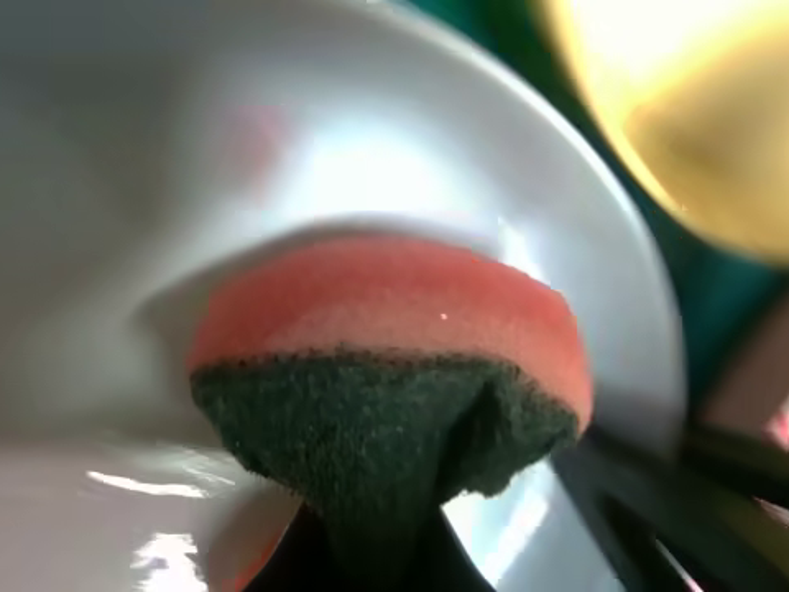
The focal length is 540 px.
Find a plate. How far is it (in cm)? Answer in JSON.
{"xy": [94, 150], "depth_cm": 6.9}
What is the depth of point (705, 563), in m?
0.088
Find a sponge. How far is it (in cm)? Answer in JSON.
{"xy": [387, 393], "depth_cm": 6.5}
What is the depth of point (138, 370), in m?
0.086
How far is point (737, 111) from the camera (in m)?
0.102
